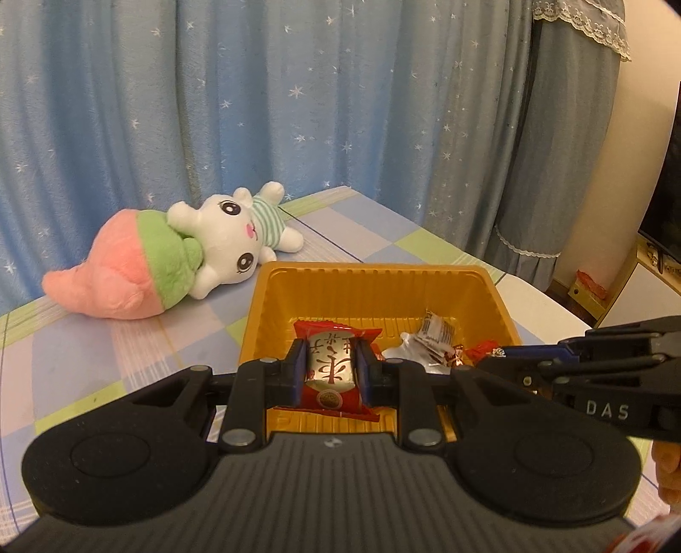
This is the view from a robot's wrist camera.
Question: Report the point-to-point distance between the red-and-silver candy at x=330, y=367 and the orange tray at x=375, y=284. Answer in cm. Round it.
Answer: Approx. 24 centimetres.

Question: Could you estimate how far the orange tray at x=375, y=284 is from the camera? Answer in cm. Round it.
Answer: Approx. 37 centimetres.

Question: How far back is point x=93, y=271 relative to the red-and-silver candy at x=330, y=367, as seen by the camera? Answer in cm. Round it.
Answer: Approx. 16 centimetres.

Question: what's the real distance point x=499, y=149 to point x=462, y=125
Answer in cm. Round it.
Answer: Approx. 21 centimetres.

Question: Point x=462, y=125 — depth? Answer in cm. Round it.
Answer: Approx. 106 centimetres.

